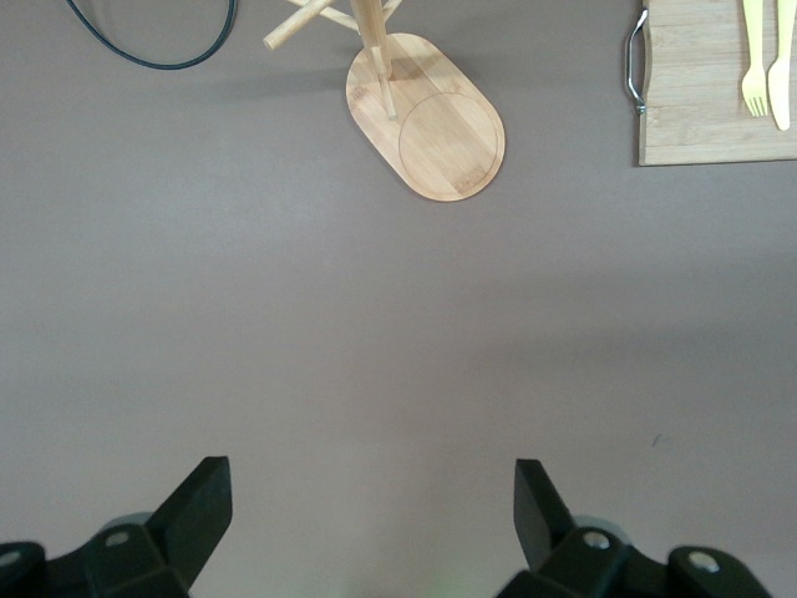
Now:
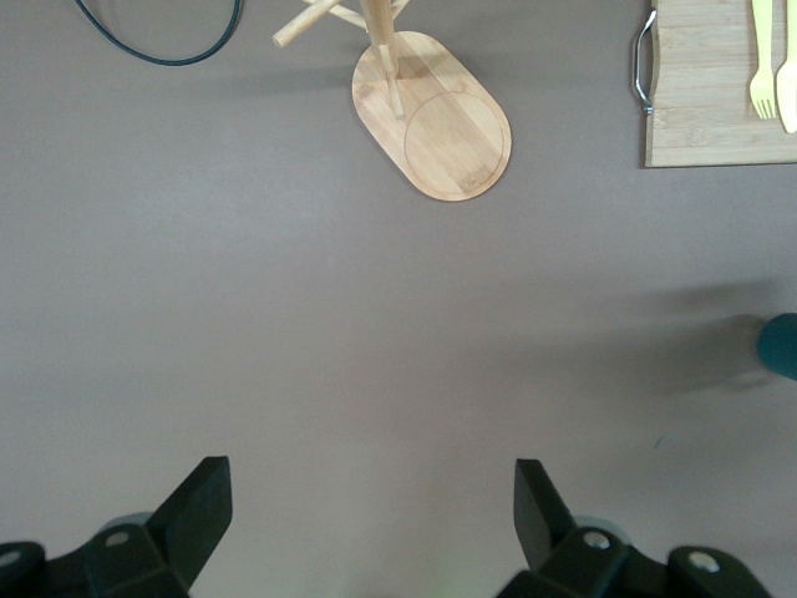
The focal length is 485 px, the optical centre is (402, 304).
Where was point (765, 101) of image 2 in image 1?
[757, 99]
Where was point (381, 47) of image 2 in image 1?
[374, 49]
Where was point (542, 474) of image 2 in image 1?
on the gripper
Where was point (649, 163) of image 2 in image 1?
[642, 162]
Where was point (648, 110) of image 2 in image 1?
[641, 108]
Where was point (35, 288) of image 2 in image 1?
[33, 292]
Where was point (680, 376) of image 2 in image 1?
[677, 374]
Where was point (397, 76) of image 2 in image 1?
[391, 78]
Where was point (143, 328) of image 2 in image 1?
[141, 331]
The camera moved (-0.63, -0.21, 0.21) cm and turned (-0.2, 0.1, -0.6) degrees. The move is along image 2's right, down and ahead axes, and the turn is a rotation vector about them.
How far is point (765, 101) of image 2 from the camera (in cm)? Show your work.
Same point in image 1: (757, 99)
Lens distortion: small
Without the rotation = (757, 99) rotated by (0.2, -0.1, 0.6) degrees = (758, 101)
Shift in x = 758 − 765 = -7 px, too small to triangulate
Depth ≈ 55.9 cm
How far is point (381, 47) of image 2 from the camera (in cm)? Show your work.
Same point in image 1: (374, 49)
Lens distortion: small
Without the rotation = (374, 49) rotated by (0.2, -0.1, 0.6) degrees = (376, 47)
Shift in x = 376 − 381 = -5 px, too small to triangulate
Depth ≈ 47.7 cm
